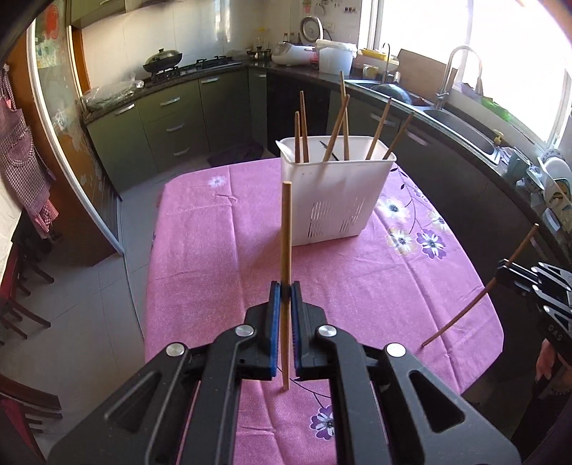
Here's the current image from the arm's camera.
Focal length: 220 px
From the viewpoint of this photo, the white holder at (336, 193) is 27 cm away.
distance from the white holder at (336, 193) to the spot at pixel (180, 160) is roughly 171 cm
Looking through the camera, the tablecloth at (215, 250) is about 34 cm away.
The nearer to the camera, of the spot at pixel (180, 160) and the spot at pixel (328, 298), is the spot at pixel (328, 298).
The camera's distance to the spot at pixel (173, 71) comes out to 121 cm.
